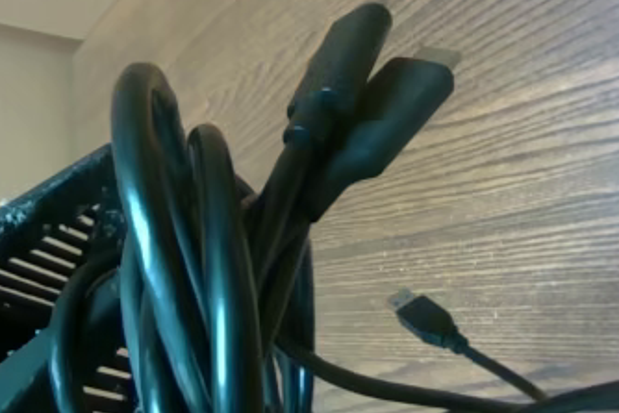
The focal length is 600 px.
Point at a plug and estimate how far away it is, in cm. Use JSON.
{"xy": [423, 315], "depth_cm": 41.6}
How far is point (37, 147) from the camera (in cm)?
104.7
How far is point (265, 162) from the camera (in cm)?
57.6
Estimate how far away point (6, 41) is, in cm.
105.1
